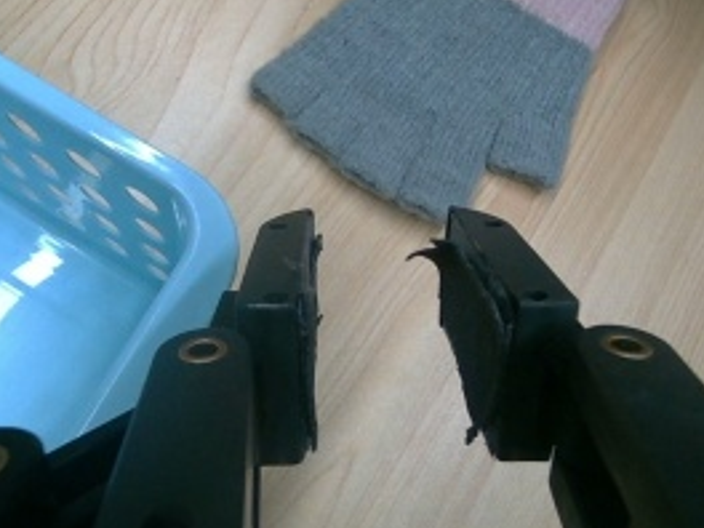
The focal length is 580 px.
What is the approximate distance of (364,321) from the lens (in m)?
0.197

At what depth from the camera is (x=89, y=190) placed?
0.446ft

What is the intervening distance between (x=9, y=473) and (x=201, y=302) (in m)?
0.050

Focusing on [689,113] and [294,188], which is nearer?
[294,188]

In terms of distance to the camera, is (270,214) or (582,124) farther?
(582,124)

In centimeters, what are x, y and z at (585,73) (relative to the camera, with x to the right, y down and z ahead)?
(10.0, -8.2, 25.1)

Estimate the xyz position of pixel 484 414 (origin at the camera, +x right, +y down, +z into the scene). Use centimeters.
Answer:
(2.0, 2.3, 8.7)

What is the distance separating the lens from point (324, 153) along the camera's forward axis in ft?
0.688

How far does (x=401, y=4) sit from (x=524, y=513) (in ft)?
0.658

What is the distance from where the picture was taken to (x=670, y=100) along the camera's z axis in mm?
256

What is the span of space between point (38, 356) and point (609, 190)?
0.706 feet

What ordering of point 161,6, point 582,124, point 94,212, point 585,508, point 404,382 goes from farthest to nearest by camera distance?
1. point 582,124
2. point 161,6
3. point 404,382
4. point 94,212
5. point 585,508

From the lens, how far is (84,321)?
178mm

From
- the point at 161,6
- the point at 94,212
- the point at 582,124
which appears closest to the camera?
the point at 94,212

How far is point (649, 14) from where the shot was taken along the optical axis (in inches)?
10.64

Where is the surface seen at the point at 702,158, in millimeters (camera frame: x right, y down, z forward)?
(150, -45, 249)

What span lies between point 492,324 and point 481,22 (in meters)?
0.200

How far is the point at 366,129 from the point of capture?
214 mm

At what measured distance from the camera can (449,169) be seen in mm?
218

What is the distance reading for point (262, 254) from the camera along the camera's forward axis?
108 mm

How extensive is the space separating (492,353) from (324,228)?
0.127m

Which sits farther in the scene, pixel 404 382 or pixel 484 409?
pixel 404 382

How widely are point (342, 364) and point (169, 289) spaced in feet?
0.312
